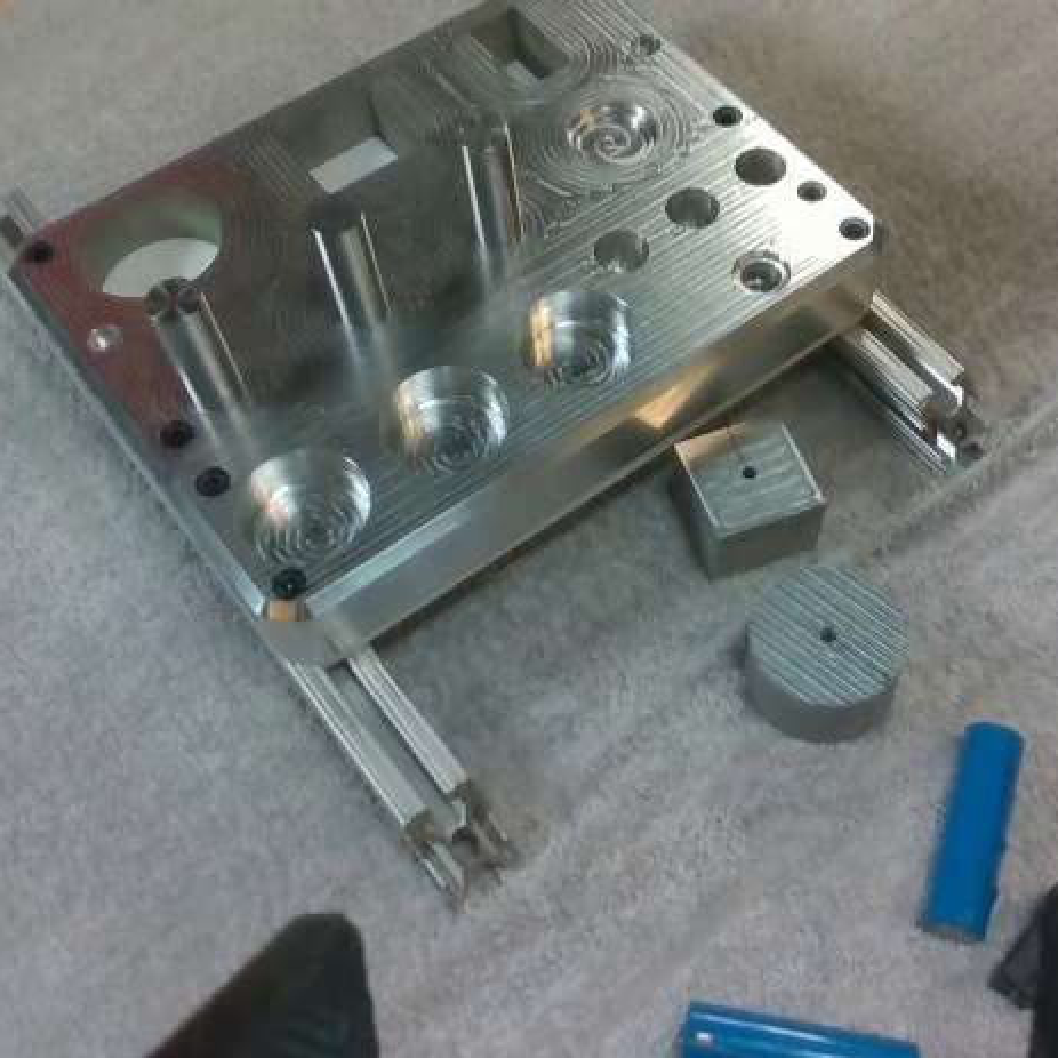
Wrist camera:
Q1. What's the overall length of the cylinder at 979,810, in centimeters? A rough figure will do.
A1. 7

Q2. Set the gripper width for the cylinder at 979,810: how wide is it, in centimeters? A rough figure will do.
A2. 2

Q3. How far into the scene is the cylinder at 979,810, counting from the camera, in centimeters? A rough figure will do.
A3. 42

